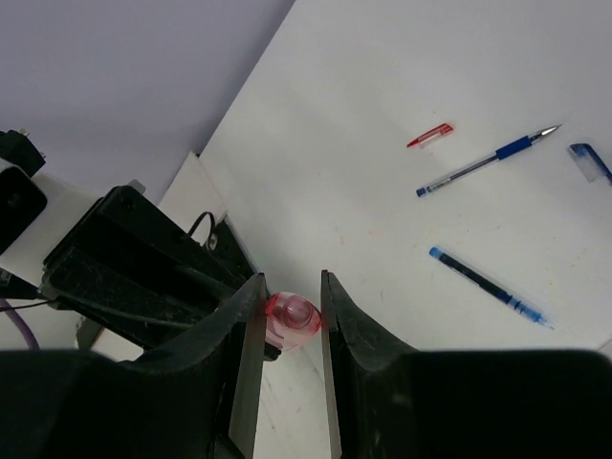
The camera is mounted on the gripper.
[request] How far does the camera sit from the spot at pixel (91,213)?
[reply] Around 198 millimeters.
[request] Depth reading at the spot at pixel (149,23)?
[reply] Around 533 millimeters.
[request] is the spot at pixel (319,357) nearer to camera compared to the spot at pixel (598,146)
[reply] No.
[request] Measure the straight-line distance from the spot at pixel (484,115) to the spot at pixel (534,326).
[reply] Around 201 millimeters.
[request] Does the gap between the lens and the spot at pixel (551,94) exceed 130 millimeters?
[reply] Yes.
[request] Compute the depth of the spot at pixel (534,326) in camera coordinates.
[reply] Around 313 millimeters.
